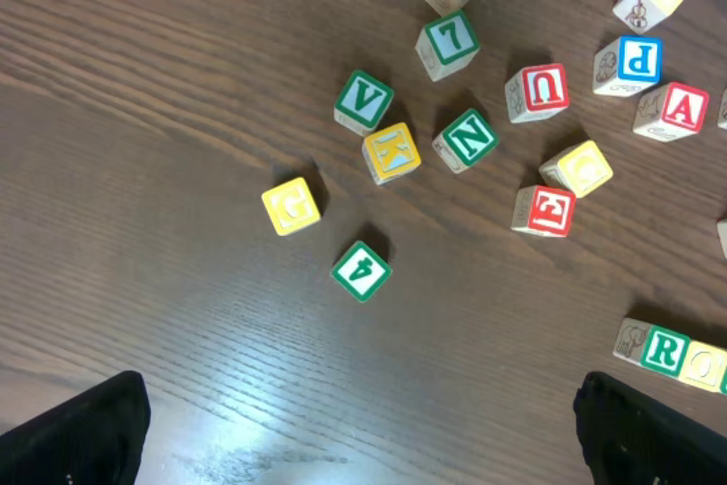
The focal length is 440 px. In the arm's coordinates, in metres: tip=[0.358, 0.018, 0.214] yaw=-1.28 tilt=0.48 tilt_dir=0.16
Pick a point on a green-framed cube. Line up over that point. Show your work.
Green-framed cube: pixel (360, 271)
Going straight down, the gripper lands at: (335, 294)
Gap right in the picture ≈ 0.015 m
Gap up in the picture ≈ 0.018 m
Picture right, in the arm's axes = (cos(yaw), sin(yaw)) = (cos(-1.28), sin(-1.28)) = (0.287, -0.958)
Picture up, in the arm's axes = (-sin(yaw), cos(yaw)) = (0.958, 0.287)
Move = gap right × picture right + gap up × picture up = 0.015 × (0.287, -0.958) + 0.018 × (0.958, 0.287) = (0.022, -0.009) m
Goal = tip + move = (0.358, 0.018) + (0.022, -0.009) = (0.380, 0.009) m
Length of the move = √(0.022² + (-0.009)²) = 0.024 m
Lined up before moving (within 0.02 m)? 0.024 ≥ 0.02, so no
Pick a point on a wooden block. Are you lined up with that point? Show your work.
Wooden block: pixel (671, 112)
Going straight down, the gripper lands at: (335, 294)
Gap right in the picture ≈ 0.227 m
Gap up in the picture ≈ 0.129 m
Picture right, in the arm's axes = (cos(yaw), sin(yaw)) = (cos(-1.28), sin(-1.28)) = (0.287, -0.958)
Picture up, in the arm's axes = (-sin(yaw), cos(yaw)) = (0.958, 0.287)
Move = gap right × picture right + gap up × picture up = 0.227 × (0.287, -0.958) + 0.129 × (0.958, 0.287) = (0.189, -0.180) m
Goal = tip + move = (0.358, 0.018) + (0.189, -0.180) = (0.547, -0.162) m
Length of the move = √(0.189² + (-0.180)²) = 0.261 m
Lined up (within 0.02 m)? 0.261 ≥ 0.02, so no
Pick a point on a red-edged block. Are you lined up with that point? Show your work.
Red-edged block: pixel (545, 204)
Going straight down, the gripper lands at: (335, 294)
Gap right in the picture ≈ 0.139 m
Gap up in the picture ≈ 0.065 m
Picture right, in the arm's axes = (cos(yaw), sin(yaw)) = (cos(-1.28), sin(-1.28)) = (0.287, -0.958)
Picture up, in the arm's axes = (-sin(yaw), cos(yaw)) = (0.958, 0.287)
Move = gap right × picture right + gap up × picture up = 0.139 × (0.287, -0.958) + 0.065 × (0.958, 0.287) = (0.102, -0.115) m
Goal = tip + move = (0.358, 0.018) + (0.102, -0.115) = (0.460, -0.097) m
Length of the move = √(0.102² + (-0.115)²) = 0.154 m
Lined up (within 0.02 m)? 0.154 ≥ 0.02, so no
